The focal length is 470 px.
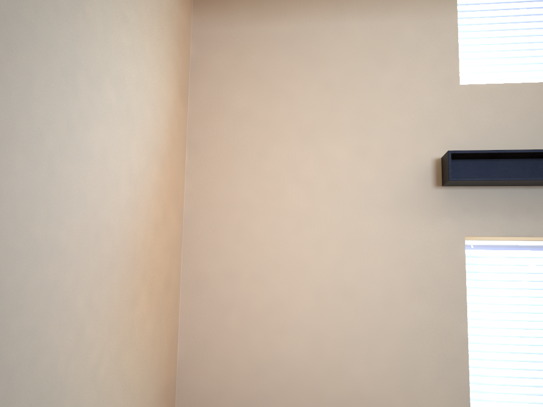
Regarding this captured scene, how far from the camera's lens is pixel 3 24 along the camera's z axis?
5.36 feet

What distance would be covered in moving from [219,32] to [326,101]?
1.06m

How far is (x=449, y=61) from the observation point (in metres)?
3.55

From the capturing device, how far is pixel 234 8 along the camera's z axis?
3.82m

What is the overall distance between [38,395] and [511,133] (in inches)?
132

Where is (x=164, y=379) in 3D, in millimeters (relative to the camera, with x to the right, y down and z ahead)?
(-738, 1132, 3246)

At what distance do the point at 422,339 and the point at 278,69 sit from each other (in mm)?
2304

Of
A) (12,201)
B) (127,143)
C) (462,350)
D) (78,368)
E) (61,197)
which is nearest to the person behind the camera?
(12,201)

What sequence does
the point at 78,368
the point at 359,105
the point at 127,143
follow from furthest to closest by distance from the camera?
1. the point at 359,105
2. the point at 127,143
3. the point at 78,368

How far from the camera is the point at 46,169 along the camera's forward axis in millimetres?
1885

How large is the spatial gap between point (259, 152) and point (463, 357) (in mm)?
2094

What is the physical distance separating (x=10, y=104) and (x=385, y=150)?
257cm

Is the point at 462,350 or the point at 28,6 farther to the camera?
the point at 462,350

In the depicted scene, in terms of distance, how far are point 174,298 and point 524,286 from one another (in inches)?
105

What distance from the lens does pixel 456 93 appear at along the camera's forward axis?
351 cm

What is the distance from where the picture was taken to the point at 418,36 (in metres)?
3.60

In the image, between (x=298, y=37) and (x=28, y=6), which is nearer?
(x=28, y=6)

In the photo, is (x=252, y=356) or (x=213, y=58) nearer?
(x=252, y=356)

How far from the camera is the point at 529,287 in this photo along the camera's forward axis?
360 cm

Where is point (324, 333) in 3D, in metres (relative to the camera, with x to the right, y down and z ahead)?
(0.39, 0.85, 3.41)

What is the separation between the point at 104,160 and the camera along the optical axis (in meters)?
2.37

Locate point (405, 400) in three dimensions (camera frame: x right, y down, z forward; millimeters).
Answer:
(936, 1291, 3288)

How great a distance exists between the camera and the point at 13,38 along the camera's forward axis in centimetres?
169
